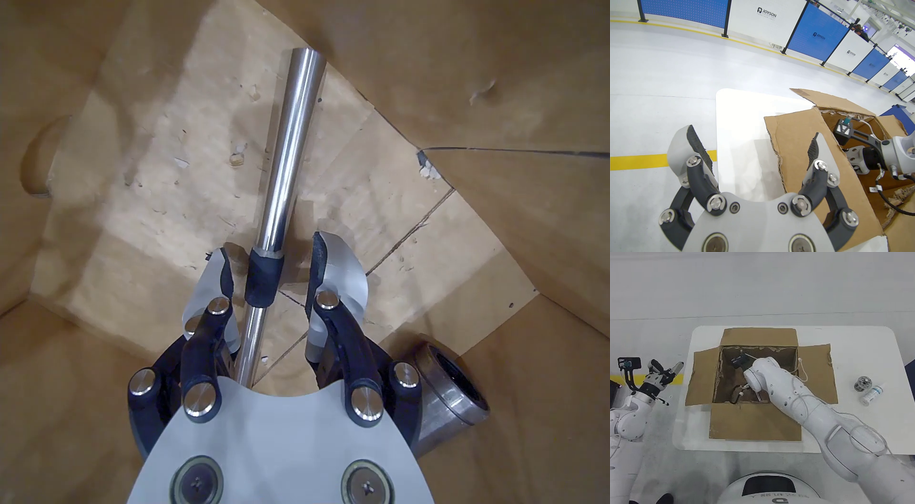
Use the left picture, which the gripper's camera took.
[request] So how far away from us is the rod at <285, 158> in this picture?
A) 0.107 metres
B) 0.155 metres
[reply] A) 0.107 metres
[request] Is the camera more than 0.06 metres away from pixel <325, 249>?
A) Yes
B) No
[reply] A) Yes
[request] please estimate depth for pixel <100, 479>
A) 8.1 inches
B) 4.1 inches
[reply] B) 4.1 inches
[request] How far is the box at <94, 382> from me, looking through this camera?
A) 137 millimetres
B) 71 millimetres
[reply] A) 137 millimetres
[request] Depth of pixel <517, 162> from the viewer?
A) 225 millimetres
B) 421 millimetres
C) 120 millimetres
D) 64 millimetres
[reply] D) 64 millimetres
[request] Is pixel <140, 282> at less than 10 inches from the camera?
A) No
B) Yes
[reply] B) Yes
